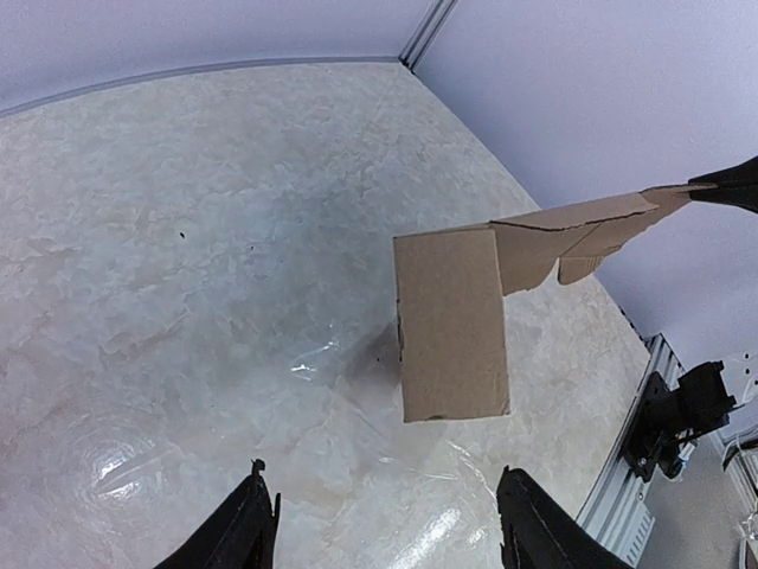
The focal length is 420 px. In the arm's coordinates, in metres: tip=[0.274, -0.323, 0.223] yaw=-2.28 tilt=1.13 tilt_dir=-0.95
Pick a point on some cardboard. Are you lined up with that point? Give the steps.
Cardboard: pixel (456, 273)
Going straight down, the gripper lands at: (250, 521)
Error right in the image ≈ 0.056 m
Error up in the image ≈ 0.106 m
Image right, in the arm's axes = (cos(yaw), sin(yaw)) = (cos(-2.28), sin(-2.28)) = (-0.651, -0.759)
Image up, in the arm's axes = (-sin(yaw), cos(yaw)) = (0.759, -0.651)
Move = error right × image right + error up × image up = 0.056 × (-0.651, -0.759) + 0.106 × (0.759, -0.651) = (0.044, -0.112) m
Target = tip + move = (0.274, -0.323) + (0.044, -0.112) = (0.318, -0.435) m
Length of the move = √(0.044² + (-0.112)²) = 0.120 m
Lined up (within 0.02 m)? 0.120 ≥ 0.02, so no
